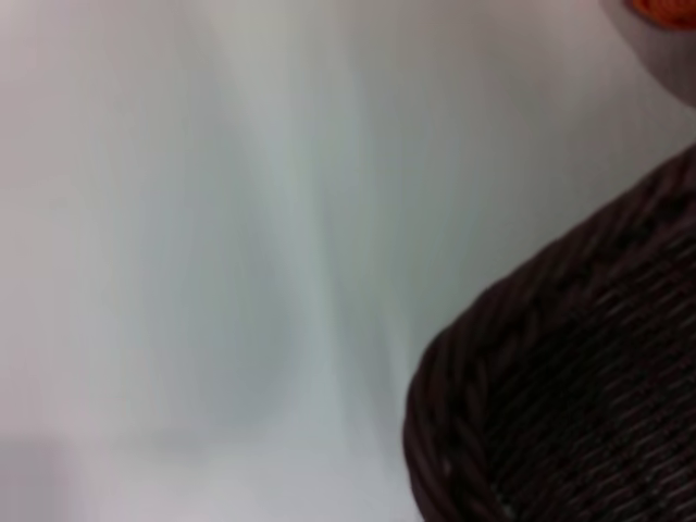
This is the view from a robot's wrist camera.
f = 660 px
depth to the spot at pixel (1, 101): 10.2 inches
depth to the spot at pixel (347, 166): 10.8 inches
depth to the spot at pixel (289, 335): 10.7 inches
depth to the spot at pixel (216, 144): 10.5 inches
